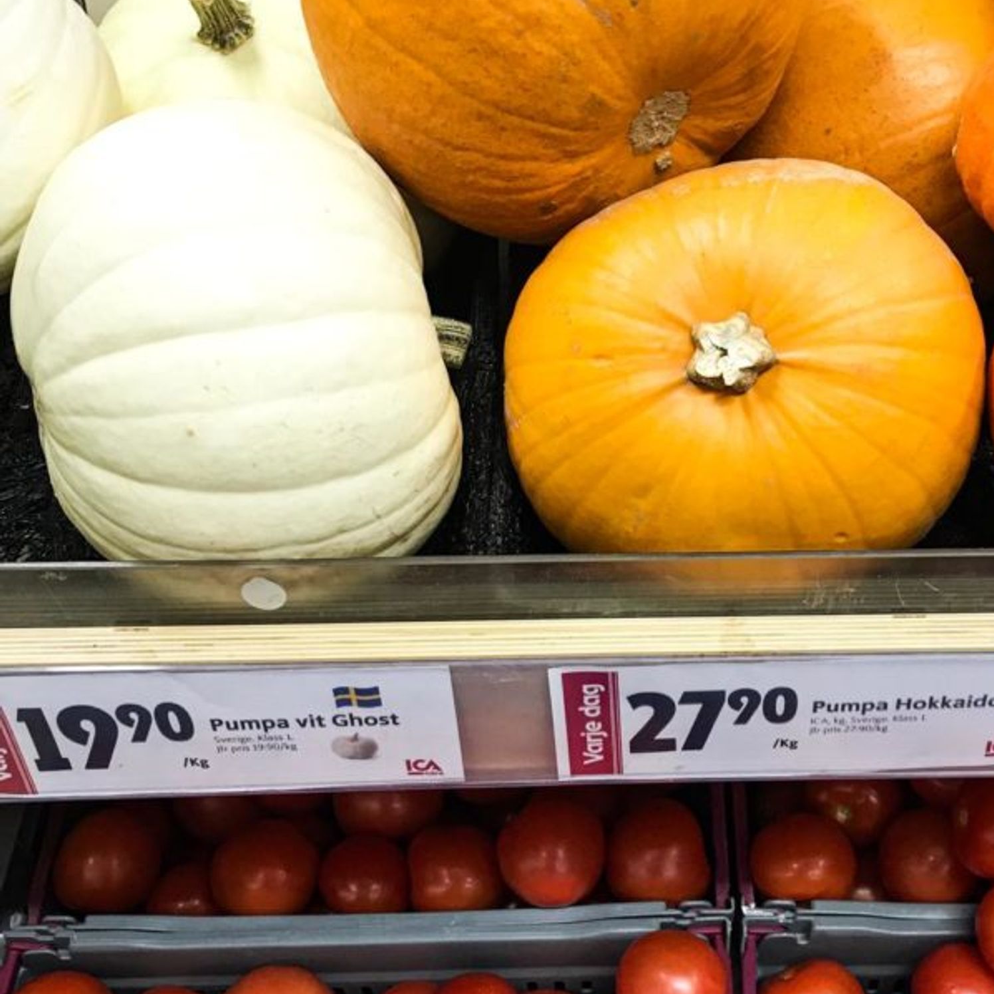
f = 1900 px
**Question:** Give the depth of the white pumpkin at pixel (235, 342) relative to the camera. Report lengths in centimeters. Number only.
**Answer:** 77.6

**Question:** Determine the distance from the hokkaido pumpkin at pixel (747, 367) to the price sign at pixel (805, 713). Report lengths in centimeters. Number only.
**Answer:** 14.6

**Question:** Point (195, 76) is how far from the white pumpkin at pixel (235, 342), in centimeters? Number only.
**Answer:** 23.1

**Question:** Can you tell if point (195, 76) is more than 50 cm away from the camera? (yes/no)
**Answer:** Yes

